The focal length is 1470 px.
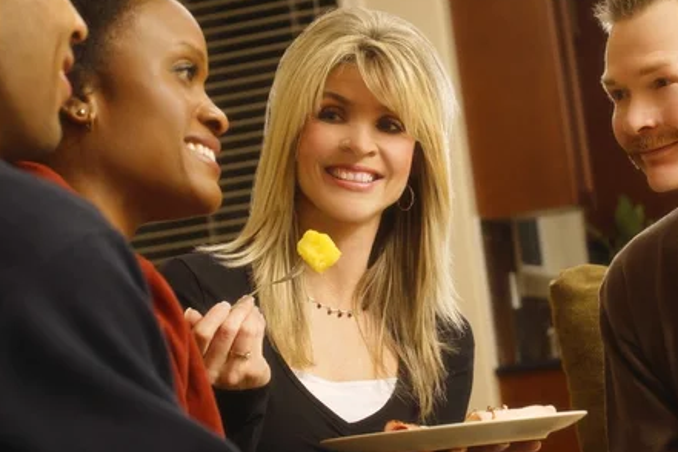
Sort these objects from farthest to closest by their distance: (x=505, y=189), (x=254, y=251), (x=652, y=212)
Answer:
(x=652, y=212), (x=505, y=189), (x=254, y=251)

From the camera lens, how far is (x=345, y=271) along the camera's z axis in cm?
287

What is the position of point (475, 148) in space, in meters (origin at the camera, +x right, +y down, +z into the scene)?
(0.62, -0.35, 6.64)

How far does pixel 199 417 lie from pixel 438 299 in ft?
4.28

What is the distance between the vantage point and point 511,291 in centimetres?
697

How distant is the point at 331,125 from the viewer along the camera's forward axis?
2.83m

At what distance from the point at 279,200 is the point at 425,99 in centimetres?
34

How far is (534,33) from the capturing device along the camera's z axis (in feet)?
21.6

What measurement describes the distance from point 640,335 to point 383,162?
578 millimetres

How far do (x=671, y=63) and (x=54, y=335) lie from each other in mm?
1714

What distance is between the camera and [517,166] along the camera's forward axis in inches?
259

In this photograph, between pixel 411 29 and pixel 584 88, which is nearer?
pixel 411 29

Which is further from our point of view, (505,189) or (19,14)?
(505,189)

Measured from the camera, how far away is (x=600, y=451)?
3.26 m

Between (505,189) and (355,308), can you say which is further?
(505,189)

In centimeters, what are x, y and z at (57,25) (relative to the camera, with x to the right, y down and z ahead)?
(-23, -17, 122)

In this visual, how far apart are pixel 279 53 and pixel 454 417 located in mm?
4302

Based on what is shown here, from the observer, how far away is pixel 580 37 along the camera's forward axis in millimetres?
9022

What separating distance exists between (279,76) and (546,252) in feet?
16.6

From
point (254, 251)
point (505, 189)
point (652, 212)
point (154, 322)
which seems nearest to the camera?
point (154, 322)

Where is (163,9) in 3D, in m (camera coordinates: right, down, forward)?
(-0.22, -0.28, 1.88)

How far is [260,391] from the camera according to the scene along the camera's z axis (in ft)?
7.13

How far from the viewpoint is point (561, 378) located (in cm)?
616
